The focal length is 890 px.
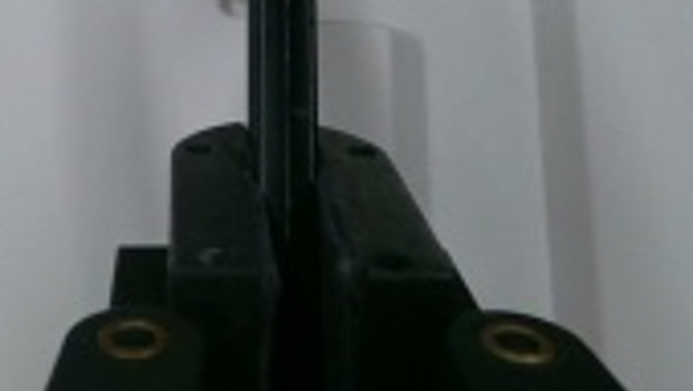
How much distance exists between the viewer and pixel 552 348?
3.00 inches

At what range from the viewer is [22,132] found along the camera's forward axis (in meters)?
0.153

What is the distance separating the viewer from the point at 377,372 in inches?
3.15

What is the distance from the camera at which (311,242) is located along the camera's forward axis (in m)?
0.095

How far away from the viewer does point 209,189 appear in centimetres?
9.2

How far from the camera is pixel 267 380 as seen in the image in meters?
0.082

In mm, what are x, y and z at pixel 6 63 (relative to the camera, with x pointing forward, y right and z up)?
(155, -63, 24)

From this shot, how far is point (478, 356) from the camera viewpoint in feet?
0.242

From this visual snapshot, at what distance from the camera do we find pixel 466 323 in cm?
7.8

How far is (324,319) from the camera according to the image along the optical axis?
8.9 centimetres

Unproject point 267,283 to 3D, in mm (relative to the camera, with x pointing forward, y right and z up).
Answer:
(79, -7, -8)
